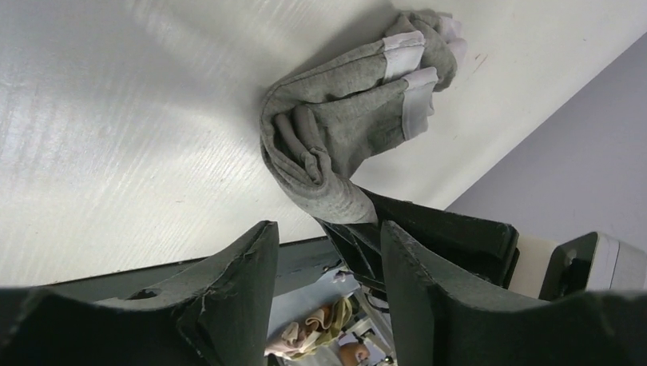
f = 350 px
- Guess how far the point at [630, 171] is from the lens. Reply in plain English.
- Close to 61.5cm.
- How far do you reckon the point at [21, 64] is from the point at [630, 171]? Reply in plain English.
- About 84.9cm apart.
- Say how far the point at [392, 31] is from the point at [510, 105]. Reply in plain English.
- About 36.8cm.
